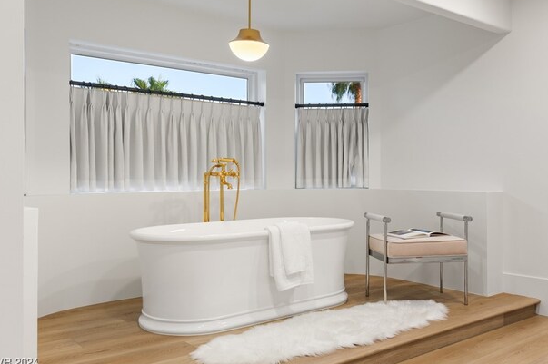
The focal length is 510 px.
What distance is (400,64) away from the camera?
493 cm

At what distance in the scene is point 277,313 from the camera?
3475 millimetres

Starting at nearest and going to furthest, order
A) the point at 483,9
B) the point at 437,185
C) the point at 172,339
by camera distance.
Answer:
the point at 172,339 < the point at 483,9 < the point at 437,185

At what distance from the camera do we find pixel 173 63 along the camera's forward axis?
461 centimetres

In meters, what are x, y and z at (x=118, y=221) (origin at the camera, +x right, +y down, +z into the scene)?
(-1.23, 0.32, 4.02)

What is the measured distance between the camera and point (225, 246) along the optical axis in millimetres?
3235

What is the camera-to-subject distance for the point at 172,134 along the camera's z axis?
4427 millimetres

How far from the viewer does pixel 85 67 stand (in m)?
4.16

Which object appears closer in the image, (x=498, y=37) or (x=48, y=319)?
(x=48, y=319)

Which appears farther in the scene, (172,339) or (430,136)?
(430,136)

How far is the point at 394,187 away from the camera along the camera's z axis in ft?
16.4

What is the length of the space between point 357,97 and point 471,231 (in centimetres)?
185

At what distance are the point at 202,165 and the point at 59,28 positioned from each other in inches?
63.1

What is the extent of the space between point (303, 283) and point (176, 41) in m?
2.42

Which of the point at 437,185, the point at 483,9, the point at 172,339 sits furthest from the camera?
the point at 437,185

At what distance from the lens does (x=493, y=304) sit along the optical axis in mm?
3842

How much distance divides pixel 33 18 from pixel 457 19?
3122 mm

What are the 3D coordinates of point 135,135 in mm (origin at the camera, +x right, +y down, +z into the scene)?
(-1154, -387, 4234)

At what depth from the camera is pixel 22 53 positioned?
54.7 inches

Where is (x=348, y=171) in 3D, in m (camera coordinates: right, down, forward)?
(0.76, -0.11, 5.15)

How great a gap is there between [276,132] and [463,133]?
5.81ft

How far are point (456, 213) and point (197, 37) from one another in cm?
276

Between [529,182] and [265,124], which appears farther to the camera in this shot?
[265,124]
